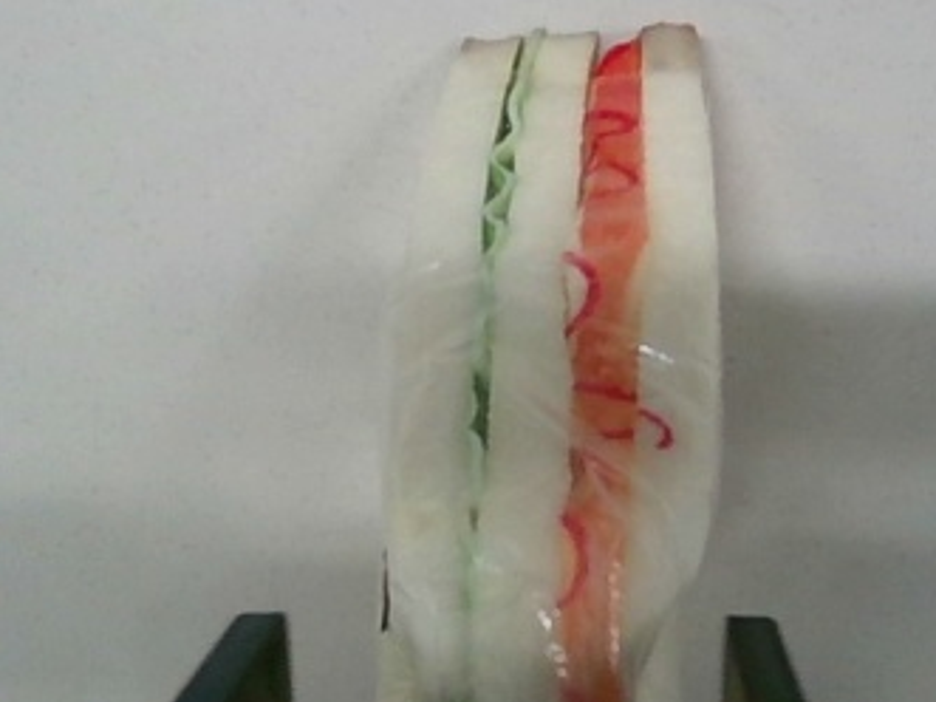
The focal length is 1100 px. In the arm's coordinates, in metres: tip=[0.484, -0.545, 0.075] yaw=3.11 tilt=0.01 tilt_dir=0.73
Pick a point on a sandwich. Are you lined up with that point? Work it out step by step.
Sandwich: pixel (552, 493)
Where the gripper would land: (511, 657)
Offset right in the picture ≈ 0.007 m
Offset up in the picture ≈ 0.027 m
Picture right, in the arm's axes = (cos(yaw), sin(yaw)) = (cos(3.11), sin(3.11)) = (-1.000, 0.032)
Picture up, in the arm's axes = (-sin(yaw), cos(yaw)) = (-0.032, -1.000)
Move = offset right × picture right + offset up × picture up = 0.007 × (-1.000, 0.032) + 0.027 × (-0.032, -1.000) = (-0.008, -0.027) m
Target = tip + move = (0.484, -0.545) + (-0.008, -0.027) = (0.476, -0.572) m
Length of the move = √((-0.008)² + (-0.027)²) = 0.028 m
Lined up (within 0.02 m)? 0.028 ≥ 0.02, so no
